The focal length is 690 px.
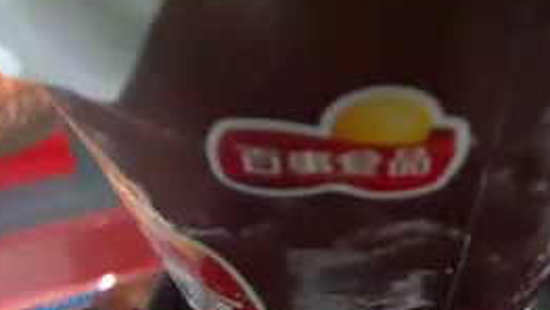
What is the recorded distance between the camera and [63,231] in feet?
1.070

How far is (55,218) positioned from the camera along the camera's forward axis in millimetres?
326

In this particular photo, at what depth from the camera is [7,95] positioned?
29.0cm

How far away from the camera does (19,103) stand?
0.968 ft

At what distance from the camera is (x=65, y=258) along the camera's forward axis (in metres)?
0.331

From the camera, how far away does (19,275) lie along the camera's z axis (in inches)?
12.83

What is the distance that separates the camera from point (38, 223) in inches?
12.74

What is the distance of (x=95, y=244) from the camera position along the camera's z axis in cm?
33.4

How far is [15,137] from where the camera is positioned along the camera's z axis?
31.0 cm
